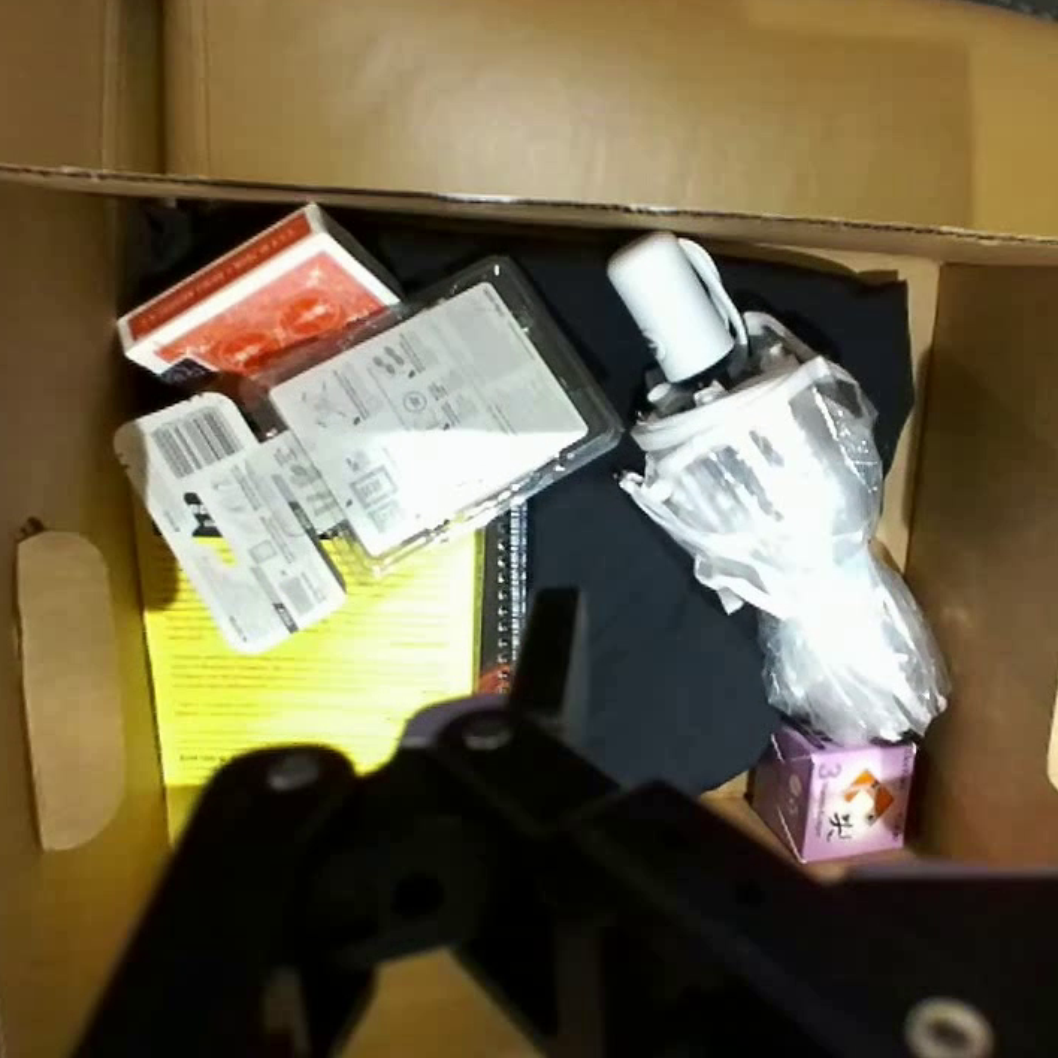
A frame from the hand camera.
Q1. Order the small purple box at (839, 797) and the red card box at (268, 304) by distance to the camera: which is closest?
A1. That's the red card box.

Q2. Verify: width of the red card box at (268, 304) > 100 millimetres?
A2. nope

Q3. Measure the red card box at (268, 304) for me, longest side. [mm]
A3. Best guess, 99 millimetres.

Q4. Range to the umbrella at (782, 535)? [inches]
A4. Depth: 19.8 inches.

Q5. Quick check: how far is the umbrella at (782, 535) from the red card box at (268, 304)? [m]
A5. Somewhere around 0.240 metres.

